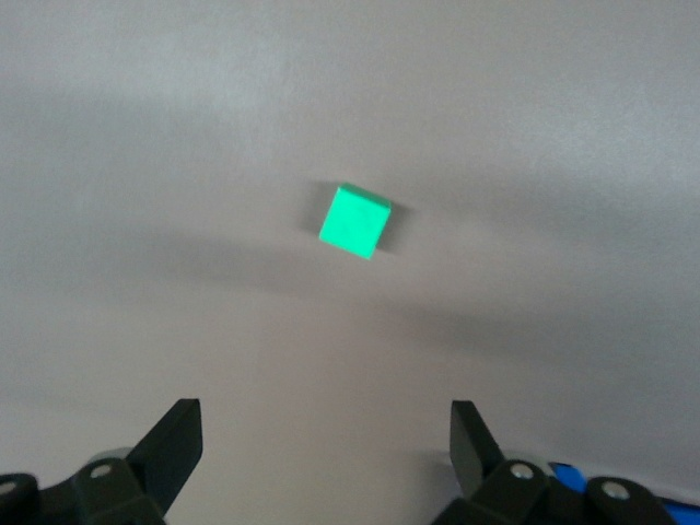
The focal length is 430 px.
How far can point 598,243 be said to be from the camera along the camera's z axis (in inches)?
11.39

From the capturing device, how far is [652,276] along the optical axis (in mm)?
292

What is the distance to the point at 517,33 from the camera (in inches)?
10.10

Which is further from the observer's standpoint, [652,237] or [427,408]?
[427,408]

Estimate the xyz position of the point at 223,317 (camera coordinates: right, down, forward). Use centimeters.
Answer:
(-10.2, 4.0, 33.4)

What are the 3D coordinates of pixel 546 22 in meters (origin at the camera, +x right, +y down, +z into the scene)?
(0.117, -0.148, 0.253)

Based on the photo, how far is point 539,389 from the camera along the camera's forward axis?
32.6 cm

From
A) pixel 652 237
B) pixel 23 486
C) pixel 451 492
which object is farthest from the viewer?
pixel 451 492

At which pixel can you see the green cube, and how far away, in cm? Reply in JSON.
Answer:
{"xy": [354, 221], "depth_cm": 27.3}

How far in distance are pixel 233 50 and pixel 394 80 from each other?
4.21 inches

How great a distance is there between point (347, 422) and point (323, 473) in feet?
0.19

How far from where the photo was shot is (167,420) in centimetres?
13.2

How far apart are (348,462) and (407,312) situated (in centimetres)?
14.9

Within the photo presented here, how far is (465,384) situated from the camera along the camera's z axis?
0.33m

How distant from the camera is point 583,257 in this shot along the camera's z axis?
0.29 m

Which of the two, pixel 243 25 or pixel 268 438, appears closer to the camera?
pixel 243 25

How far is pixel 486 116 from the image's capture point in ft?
0.89

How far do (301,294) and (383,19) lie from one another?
0.19 m
